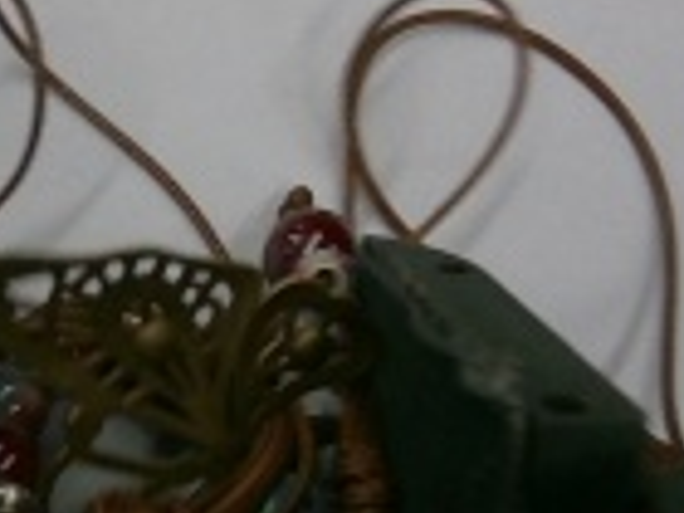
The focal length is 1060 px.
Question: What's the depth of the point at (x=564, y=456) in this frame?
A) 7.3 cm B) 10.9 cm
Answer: A)

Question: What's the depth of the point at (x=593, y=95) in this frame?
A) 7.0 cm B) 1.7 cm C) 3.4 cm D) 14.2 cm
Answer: D)

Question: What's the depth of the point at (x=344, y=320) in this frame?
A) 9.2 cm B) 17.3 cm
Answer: A)

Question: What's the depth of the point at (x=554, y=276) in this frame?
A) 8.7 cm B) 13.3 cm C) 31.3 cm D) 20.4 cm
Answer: B)

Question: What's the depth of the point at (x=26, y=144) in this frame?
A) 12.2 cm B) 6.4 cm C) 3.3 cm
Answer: A)

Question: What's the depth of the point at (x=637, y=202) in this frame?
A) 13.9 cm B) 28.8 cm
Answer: A)

